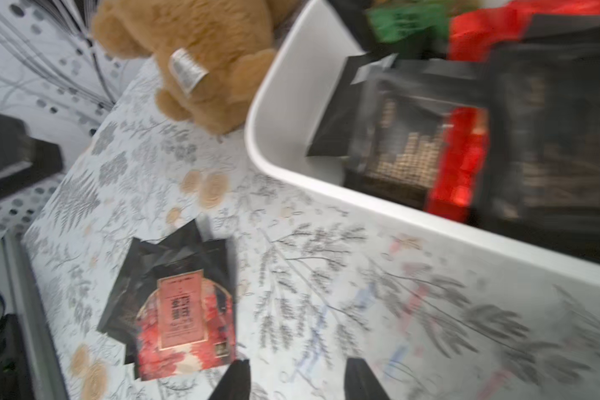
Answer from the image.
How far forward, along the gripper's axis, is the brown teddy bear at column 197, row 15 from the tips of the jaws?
Roughly 18.8 cm ahead of the tips.
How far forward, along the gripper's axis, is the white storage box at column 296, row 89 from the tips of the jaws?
Roughly 17.1 cm ahead of the tips.
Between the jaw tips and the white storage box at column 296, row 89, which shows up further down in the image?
In the image, the jaw tips appear further down.
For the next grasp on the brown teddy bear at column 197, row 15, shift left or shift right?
The answer is left.
